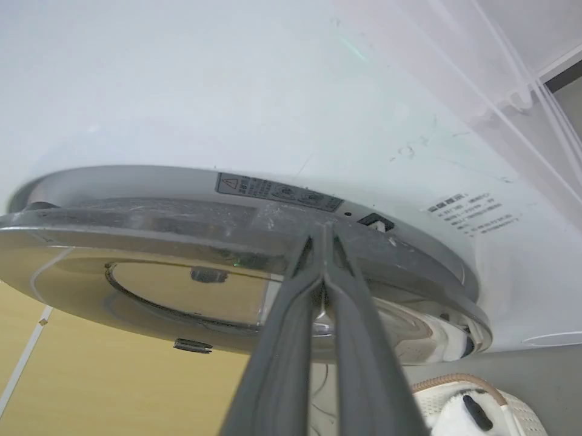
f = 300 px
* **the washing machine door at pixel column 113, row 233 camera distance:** 14.0 centimeters
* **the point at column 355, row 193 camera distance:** 15.3 centimeters
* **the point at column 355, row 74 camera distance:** 9.9 centimeters
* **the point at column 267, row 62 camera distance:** 10.1 centimeters
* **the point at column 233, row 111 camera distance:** 12.1 centimeters
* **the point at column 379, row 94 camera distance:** 10.4 centimeters
